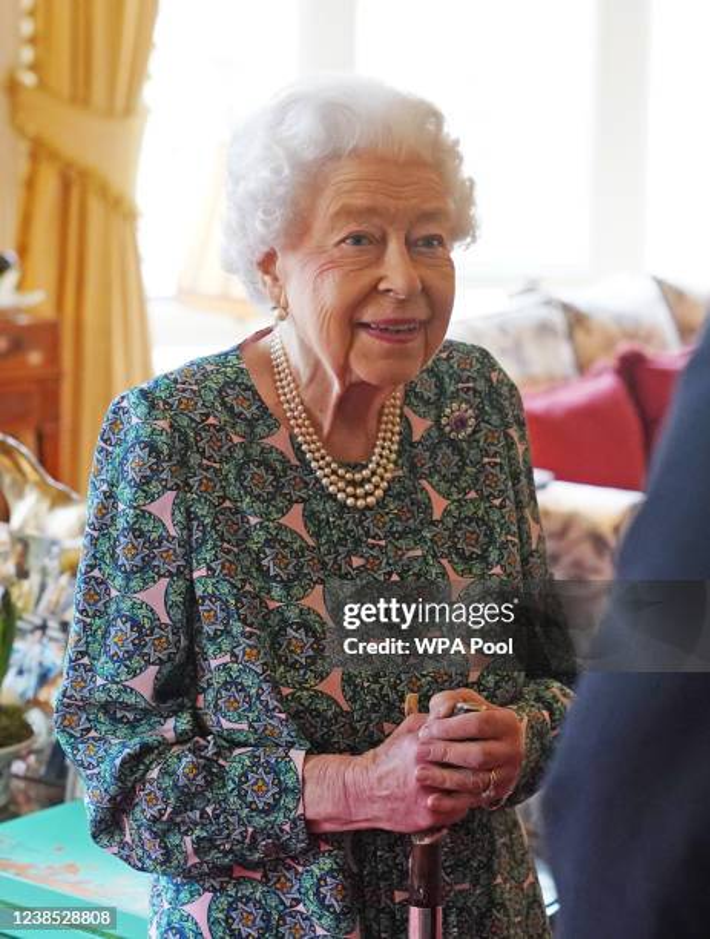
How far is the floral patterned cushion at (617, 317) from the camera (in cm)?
467.2
